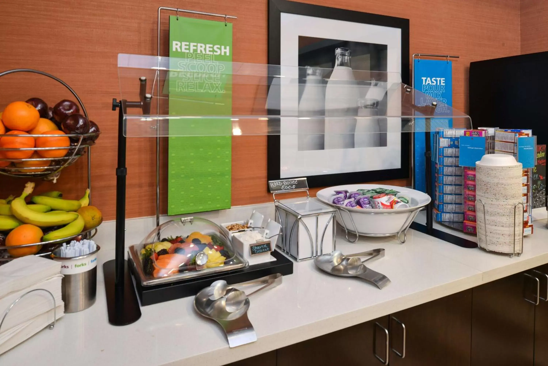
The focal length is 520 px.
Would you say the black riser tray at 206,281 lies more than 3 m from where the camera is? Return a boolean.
false
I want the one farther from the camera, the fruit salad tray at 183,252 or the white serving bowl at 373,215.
The white serving bowl is further.
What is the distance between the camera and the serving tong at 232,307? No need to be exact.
1.4 m, roughly.
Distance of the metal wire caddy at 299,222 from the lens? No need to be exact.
The metal wire caddy at 299,222 sits about 1.7 m away.
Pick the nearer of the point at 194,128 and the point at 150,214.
Should be the point at 194,128.
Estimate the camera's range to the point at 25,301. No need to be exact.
It's about 1.3 m away.
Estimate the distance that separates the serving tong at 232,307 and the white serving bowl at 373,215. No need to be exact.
0.7 m or so.
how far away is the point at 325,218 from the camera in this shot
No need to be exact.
It's about 1.8 m away.
